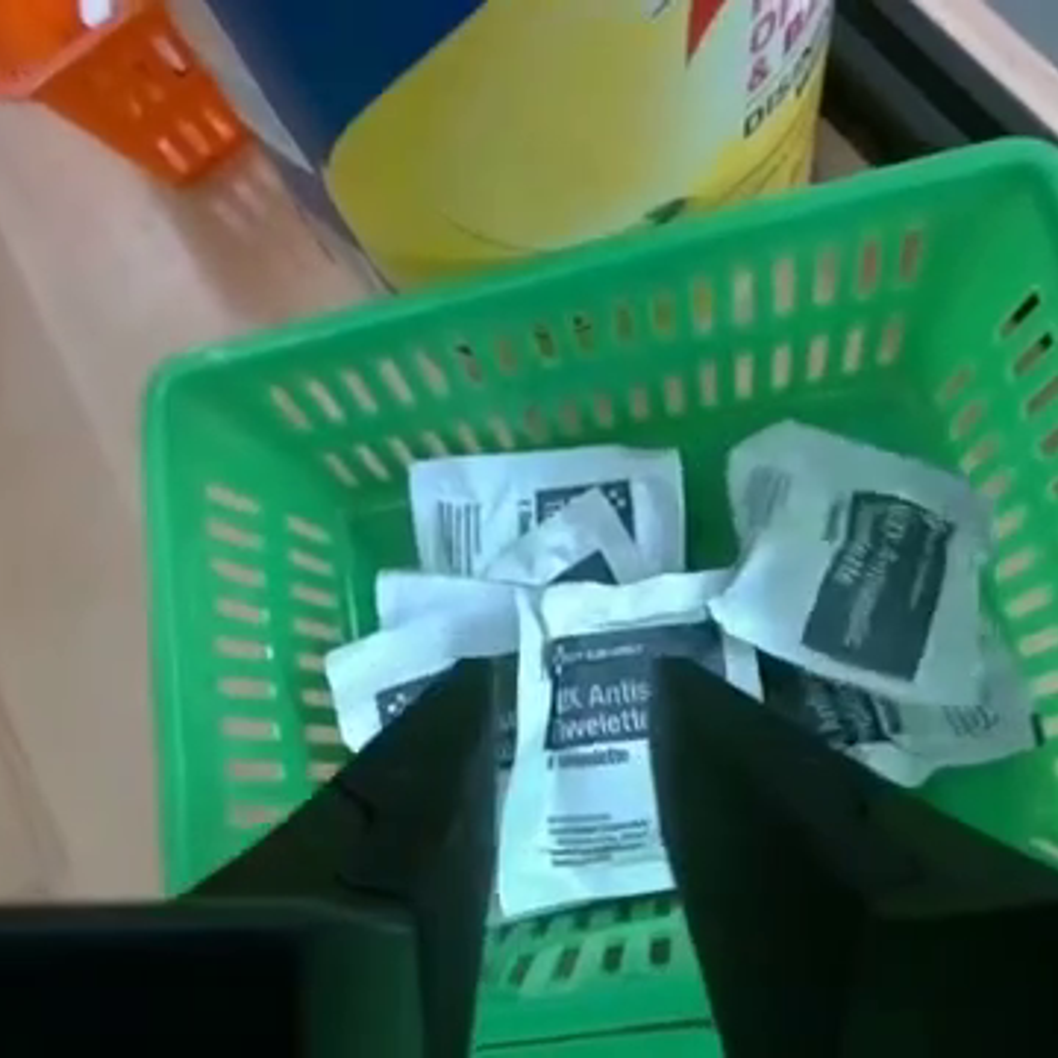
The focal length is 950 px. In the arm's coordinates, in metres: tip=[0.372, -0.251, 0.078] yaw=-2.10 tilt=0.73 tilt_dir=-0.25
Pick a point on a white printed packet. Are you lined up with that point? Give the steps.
White printed packet: at (586, 759)
Where the gripper would land if lowered straight down: (649, 759)
Offset right in the picture ≈ -0.009 m
Offset up in the picture ≈ -0.003 m
Picture right, in the arm's axes = (cos(yaw), sin(yaw)) = (cos(-2.10), sin(-2.10)) = (-0.505, -0.863)
Picture up, in the arm's axes = (-sin(yaw), cos(yaw)) = (0.863, -0.505)
Move = offset right × picture right + offset up × picture up = -0.009 × (-0.505, -0.863) + (-0.003) × (0.863, -0.505) = (0.002, 0.009) m
Target = tip + move = (0.372, -0.251) + (0.002, 0.009) = (0.374, -0.242) m
Length of the move = √(0.002² + 0.009²) = 0.009 m
Lined up (within 0.02 m)? 0.009 < 0.02, so yes
